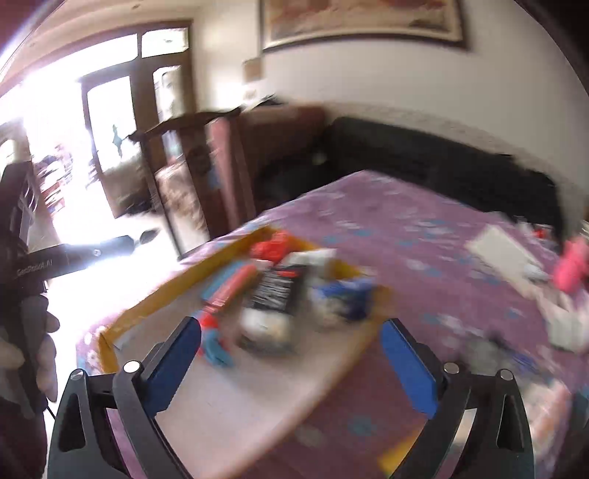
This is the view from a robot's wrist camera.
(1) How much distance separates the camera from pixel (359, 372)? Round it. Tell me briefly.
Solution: The camera sees pixel (359, 372) at a depth of 22 cm.
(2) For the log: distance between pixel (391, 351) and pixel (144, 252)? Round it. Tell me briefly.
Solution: The real-world distance between pixel (391, 351) and pixel (144, 252) is approximately 202 cm.
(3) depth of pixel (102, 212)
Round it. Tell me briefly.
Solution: The estimated depth of pixel (102, 212) from the camera is 216 cm.
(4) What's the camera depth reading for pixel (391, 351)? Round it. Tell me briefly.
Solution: The camera sees pixel (391, 351) at a depth of 9 cm.
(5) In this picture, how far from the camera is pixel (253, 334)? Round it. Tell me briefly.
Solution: The distance from the camera to pixel (253, 334) is 23 cm.
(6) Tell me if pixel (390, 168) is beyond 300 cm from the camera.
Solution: no
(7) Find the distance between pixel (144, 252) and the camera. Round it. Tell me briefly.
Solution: Pixel (144, 252) appears at a camera distance of 164 cm.
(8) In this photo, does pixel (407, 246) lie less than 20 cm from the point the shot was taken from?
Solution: no
